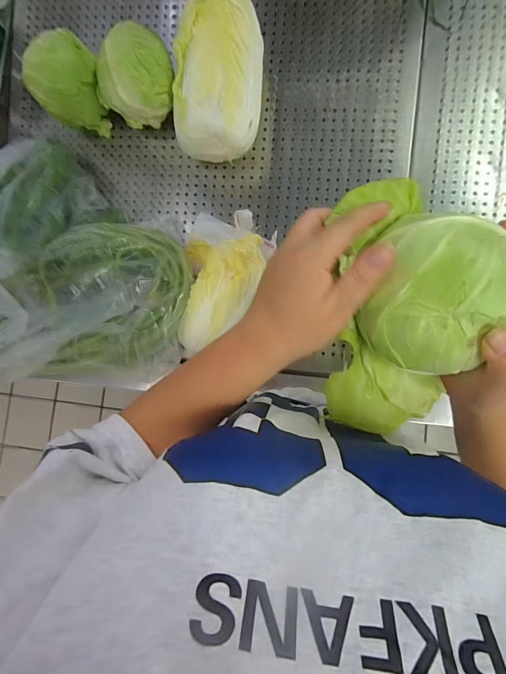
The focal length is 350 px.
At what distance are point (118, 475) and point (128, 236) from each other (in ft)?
1.159

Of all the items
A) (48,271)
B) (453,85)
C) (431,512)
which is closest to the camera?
(431,512)

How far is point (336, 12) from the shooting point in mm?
526

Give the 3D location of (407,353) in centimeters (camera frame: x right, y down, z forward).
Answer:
(10.6, 1.1, 23.8)

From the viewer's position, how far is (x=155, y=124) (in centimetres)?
54.4

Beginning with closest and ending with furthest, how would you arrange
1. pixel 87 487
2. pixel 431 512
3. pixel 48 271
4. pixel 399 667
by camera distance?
1. pixel 399 667
2. pixel 431 512
3. pixel 87 487
4. pixel 48 271

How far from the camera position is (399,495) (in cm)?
19.9

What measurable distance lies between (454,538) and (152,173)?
61.6 centimetres

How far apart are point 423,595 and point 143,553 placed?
134 millimetres

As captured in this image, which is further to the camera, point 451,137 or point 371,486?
point 451,137

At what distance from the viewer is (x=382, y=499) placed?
0.198 metres

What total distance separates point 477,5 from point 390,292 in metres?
0.565

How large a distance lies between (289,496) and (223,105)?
1.596ft

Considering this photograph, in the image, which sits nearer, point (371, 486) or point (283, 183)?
point (371, 486)

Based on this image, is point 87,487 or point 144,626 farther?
point 87,487

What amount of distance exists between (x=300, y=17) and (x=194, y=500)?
0.683m

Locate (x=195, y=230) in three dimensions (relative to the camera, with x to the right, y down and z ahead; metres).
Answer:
(-0.096, -0.176, 0.575)

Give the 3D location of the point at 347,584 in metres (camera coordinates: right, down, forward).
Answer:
(0.045, 0.118, 0.165)

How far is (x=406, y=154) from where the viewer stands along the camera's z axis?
526 millimetres

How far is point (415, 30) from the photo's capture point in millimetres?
511

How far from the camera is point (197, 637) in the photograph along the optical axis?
0.474ft

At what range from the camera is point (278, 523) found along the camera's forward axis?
0.184 metres

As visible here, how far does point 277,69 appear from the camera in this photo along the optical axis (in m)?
0.540
